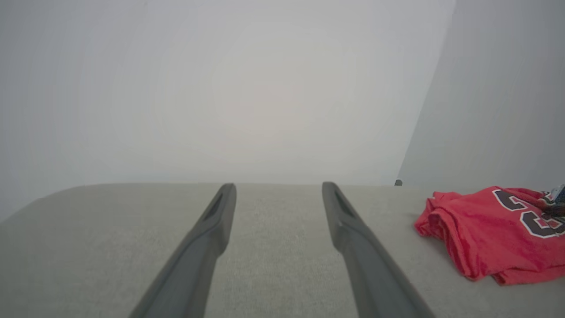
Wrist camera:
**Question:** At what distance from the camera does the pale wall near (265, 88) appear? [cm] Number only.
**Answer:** 56.1

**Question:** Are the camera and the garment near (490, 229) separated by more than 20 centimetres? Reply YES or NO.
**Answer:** YES.

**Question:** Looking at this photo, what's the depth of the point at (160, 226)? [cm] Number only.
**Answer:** 29.7

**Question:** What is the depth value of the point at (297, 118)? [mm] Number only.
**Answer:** 610

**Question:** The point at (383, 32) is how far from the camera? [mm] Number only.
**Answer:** 560

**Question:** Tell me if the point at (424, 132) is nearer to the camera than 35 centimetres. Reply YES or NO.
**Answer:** NO.

